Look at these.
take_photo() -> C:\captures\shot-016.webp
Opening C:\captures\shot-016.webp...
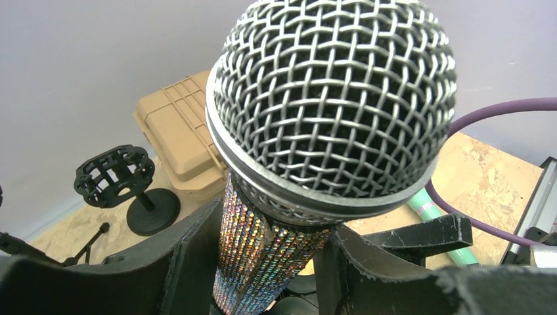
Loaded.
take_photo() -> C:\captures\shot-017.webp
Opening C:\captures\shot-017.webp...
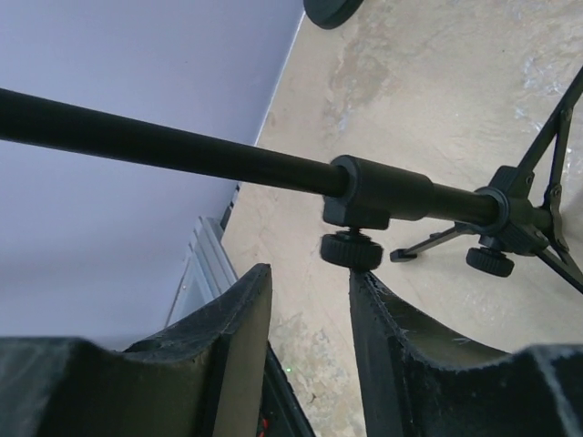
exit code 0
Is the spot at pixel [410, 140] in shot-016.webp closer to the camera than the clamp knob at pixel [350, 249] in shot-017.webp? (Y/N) Y
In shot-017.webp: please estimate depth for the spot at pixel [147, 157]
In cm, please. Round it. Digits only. 11
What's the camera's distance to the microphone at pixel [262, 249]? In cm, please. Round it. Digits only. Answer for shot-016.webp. 9
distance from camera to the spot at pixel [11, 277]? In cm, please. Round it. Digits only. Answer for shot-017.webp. 58
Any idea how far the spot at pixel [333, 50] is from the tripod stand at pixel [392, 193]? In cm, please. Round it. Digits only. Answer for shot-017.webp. 32
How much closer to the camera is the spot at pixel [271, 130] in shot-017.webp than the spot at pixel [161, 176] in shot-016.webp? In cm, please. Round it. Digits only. 15
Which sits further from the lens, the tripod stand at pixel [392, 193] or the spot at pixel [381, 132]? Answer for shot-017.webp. spot at pixel [381, 132]
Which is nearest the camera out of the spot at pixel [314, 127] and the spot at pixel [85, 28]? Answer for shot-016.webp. spot at pixel [314, 127]
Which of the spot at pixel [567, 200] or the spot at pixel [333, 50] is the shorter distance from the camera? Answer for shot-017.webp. spot at pixel [567, 200]
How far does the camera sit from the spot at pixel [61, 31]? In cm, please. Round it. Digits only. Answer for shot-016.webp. 47
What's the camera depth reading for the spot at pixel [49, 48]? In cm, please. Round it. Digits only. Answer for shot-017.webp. 45
